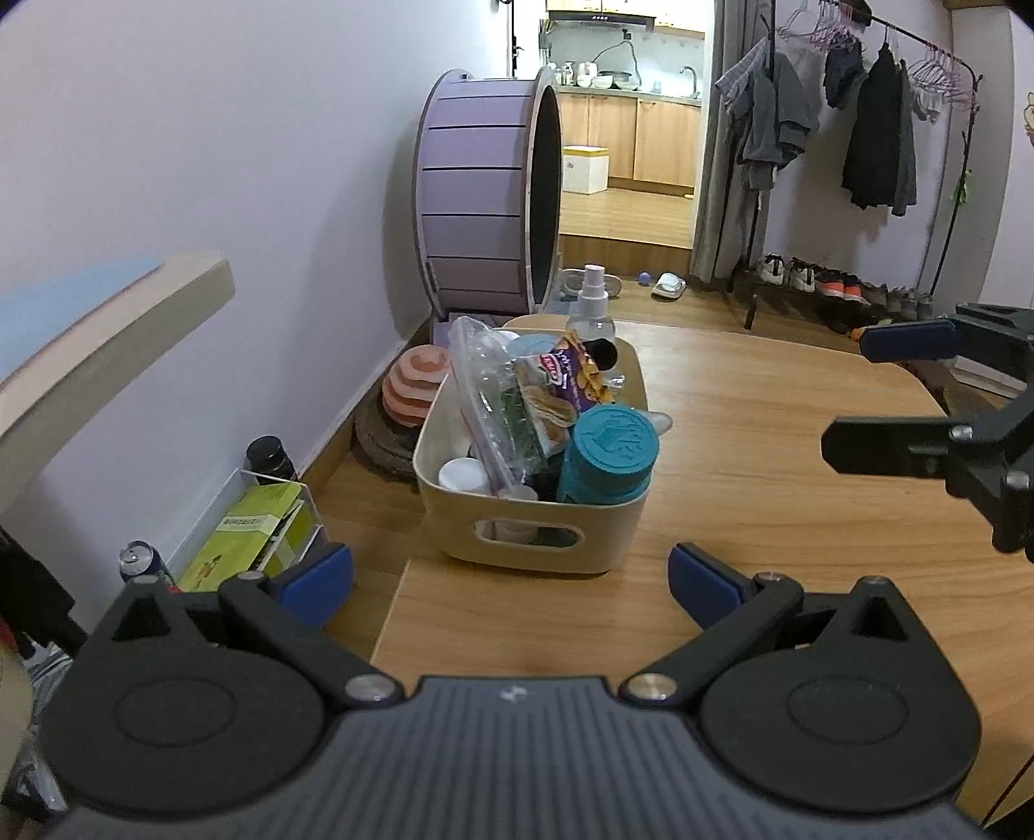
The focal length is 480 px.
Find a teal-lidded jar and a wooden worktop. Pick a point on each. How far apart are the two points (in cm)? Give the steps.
Teal-lidded jar: pixel (612, 452), depth ≈ 22.8 cm
Wooden worktop: pixel (763, 465), depth ≈ 36.8 cm
Gap in the image plane ≈ 16.5 cm
Depth gap = 36.8 - 22.8 = 14.0 cm
Distance = √(gap in the image plane² + depth gap²) = √(16.5² + 14.0²) = 21.6 cm
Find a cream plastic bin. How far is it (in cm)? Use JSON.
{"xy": [527, 540], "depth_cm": 27.9}
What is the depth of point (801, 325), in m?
1.80
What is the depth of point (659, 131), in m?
2.82
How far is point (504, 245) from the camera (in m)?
1.07
